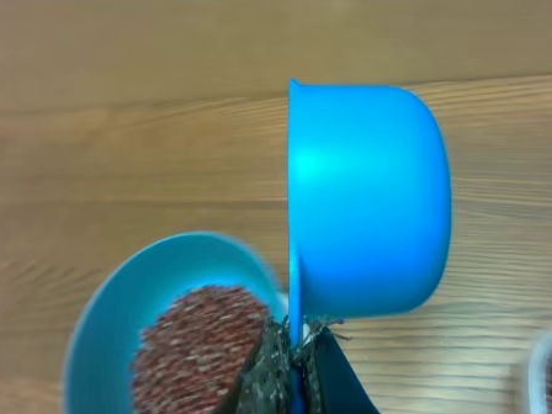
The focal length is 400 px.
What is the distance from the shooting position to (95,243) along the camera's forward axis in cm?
48.9

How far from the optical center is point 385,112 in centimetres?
11.4

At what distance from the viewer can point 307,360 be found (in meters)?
0.076

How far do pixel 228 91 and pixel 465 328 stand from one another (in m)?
0.403

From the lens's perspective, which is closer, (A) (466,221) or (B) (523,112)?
(A) (466,221)

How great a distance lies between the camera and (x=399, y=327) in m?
0.330

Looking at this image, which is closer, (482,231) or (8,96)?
(482,231)

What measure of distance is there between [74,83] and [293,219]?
59.6cm

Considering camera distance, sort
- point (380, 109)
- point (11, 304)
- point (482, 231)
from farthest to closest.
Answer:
point (11, 304)
point (482, 231)
point (380, 109)

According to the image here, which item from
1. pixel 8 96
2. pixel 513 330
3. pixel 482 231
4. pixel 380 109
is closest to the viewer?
pixel 380 109

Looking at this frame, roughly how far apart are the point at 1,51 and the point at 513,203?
658 mm

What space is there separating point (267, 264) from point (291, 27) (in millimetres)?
253

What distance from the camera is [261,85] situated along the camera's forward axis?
51.4cm

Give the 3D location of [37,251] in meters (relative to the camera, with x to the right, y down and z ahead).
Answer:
(-0.291, 0.055, 0.513)

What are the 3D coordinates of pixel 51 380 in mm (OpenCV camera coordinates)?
(-222, 172, 417)

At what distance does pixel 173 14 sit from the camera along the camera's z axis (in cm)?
44.7

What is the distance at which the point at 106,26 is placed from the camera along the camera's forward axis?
1.585ft

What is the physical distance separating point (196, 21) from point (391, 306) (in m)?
0.425

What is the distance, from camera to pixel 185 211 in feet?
1.540

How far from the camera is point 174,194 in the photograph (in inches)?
19.23

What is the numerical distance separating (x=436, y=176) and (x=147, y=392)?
298mm

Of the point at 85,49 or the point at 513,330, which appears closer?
the point at 513,330

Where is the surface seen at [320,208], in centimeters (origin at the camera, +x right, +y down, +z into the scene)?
(1.2, 0.0, 10.4)
